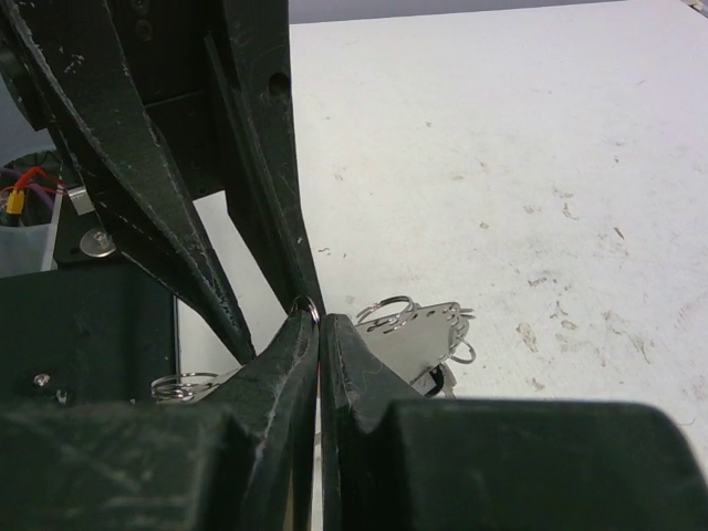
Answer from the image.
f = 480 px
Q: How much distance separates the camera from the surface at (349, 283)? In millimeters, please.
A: I'd estimate 343 mm.
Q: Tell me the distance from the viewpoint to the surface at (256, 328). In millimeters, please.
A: Estimated at 315 mm.
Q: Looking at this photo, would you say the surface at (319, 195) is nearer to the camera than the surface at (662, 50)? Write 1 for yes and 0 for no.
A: 1
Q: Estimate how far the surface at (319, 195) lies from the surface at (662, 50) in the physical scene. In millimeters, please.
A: My estimate is 498 mm.
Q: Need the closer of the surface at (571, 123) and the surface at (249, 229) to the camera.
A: Closer: the surface at (249, 229)
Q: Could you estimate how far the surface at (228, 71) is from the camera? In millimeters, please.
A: Around 140 mm.
